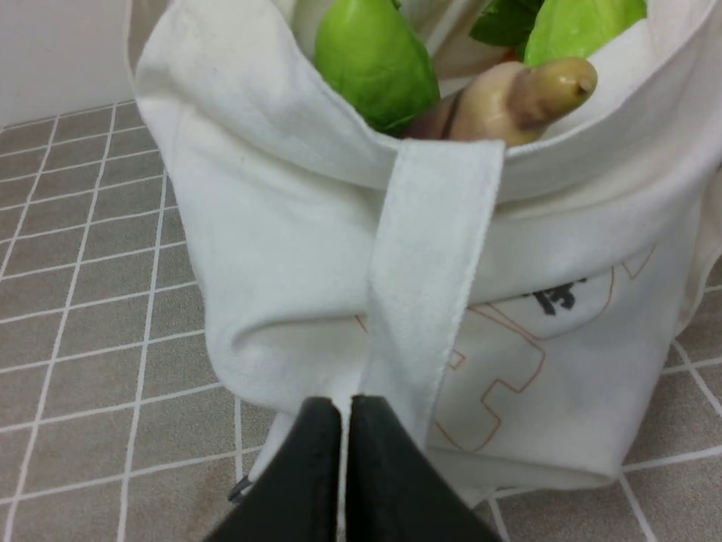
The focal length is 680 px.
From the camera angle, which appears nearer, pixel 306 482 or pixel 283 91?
pixel 306 482

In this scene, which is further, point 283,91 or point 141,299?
point 141,299

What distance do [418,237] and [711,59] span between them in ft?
0.369

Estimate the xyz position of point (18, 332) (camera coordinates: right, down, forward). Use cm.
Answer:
(-18.5, 3.3, 36.1)

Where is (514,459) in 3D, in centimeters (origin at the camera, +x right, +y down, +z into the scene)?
(4.3, 5.4, 19.5)

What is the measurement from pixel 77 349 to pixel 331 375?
219 millimetres

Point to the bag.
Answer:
(266, 248)

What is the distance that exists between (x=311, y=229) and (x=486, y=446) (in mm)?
79

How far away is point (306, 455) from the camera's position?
0.304 feet

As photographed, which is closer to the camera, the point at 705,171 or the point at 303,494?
the point at 303,494

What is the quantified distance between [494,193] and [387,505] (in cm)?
6.0

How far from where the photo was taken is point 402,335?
0.412ft

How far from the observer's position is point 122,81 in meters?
0.544

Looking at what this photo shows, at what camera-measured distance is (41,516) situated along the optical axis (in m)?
0.274

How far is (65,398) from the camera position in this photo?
320mm

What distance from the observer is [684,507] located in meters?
0.248

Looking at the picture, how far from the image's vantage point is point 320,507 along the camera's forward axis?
80mm

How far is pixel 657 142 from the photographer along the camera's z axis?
17.1cm
